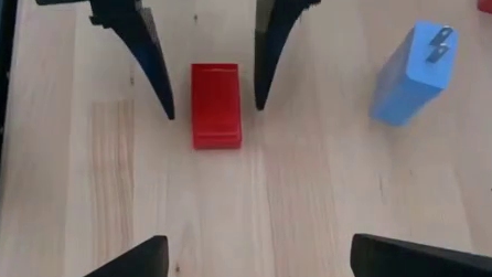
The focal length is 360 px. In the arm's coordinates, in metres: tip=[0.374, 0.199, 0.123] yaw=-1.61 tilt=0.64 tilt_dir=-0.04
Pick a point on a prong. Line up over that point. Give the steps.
Prong: pixel (447, 30)
Spot straight below the gripper: (248, 275)
Gap right in the image ≈ 0.123 m
Gap up in the image ≈ 0.145 m
Image right, in the arm's axes = (cos(yaw), sin(yaw)) = (cos(-1.61), sin(-1.61)) = (-0.039, -0.999)
Image up, in the arm's axes = (-sin(yaw), cos(yaw)) = (0.999, -0.039)
Move = gap right * image right + gap up * image up = 0.123 * (-0.039, -0.999) + 0.145 * (0.999, -0.039) = (0.140, -0.129) m
Goal = tip + move = (0.374, 0.199) + (0.140, -0.129) = (0.514, 0.070) m
Distance to move = sqrt(0.140^2 + (-0.129)^2) = 0.190 m
Lined up already (within 0.02 m)? 0.190 >= 0.02, so no
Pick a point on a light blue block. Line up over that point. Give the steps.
Light blue block: pixel (413, 77)
Spot straight below the gripper: (248, 275)
Gap right in the image ≈ 0.101 m
Gap up in the image ≈ 0.117 m
Image right, in the arm's axes = (cos(yaw), sin(yaw)) = (cos(-1.61), sin(-1.61)) = (-0.039, -0.999)
Image up, in the arm's axes = (-sin(yaw), cos(yaw)) = (0.999, -0.039)
Move = gap right * image right + gap up * image up = 0.101 * (-0.039, -0.999) + 0.117 * (0.999, -0.039) = (0.113, -0.105) m
Goal = tip + move = (0.374, 0.199) + (0.113, -0.105) = (0.487, 0.094) m
Distance to move = sqrt(0.113^2 + (-0.105)^2) = 0.154 m
Lined up already (within 0.02 m)? 0.154 >= 0.02, so no
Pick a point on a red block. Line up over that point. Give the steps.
Red block: pixel (216, 129)
Spot straight below the gripper: (248, 275)
Gap right in the image ≈ -0.022 m
Gap up in the image ≈ 0.098 m
Image right, in the arm's axes = (cos(yaw), sin(yaw)) = (cos(-1.61), sin(-1.61)) = (-0.039, -0.999)
Image up, in the arm's axes = (-sin(yaw), cos(yaw)) = (0.999, -0.039)
Move = gap right * image right + gap up * image up = -0.022 * (-0.039, -0.999) + 0.098 * (0.999, -0.039) = (0.099, 0.018) m
Goal = tip + move = (0.374, 0.199) + (0.099, 0.018) = (0.473, 0.217) m
Distance to move = sqrt(0.099^2 + 0.018^2) = 0.101 m
Lined up already (within 0.02 m)? 0.101 >= 0.02, so no
